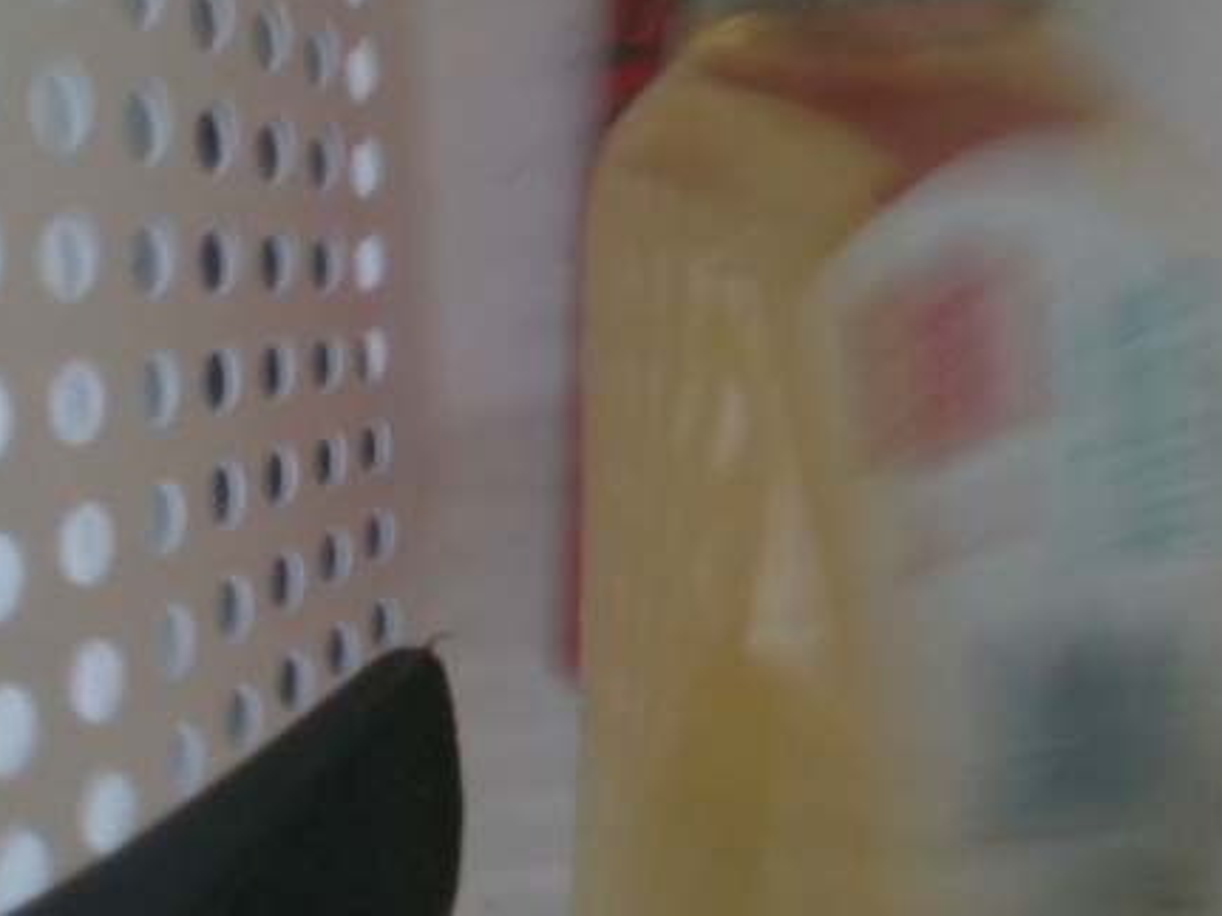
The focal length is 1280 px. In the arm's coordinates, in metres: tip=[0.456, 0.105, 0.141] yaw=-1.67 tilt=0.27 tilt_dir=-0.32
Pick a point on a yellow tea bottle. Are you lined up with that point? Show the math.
Yellow tea bottle: at (832, 435)
Going straight down, the gripper lands at: (828, 671)
Offset right in the image ≈ 0.002 m
Offset up in the image ≈ 0.025 m
Image right, in the arm's axes = (cos(yaw), sin(yaw)) = (cos(-1.67), sin(-1.67)) = (-0.099, -0.995)
Image up, in the arm's axes = (-sin(yaw), cos(yaw)) = (0.995, -0.099)
Move = offset right × image right + offset up × image up = 0.002 × (-0.099, -0.995) + 0.025 × (0.995, -0.099) = (0.025, -0.004) m
New position = tip + move = (0.456, 0.105) + (0.025, -0.004) = (0.481, 0.101) m
Length of the move = √(0.025² + (-0.004)²) = 0.025 m
Lined up (within 0.02 m)? 0.025 ≥ 0.02, so no
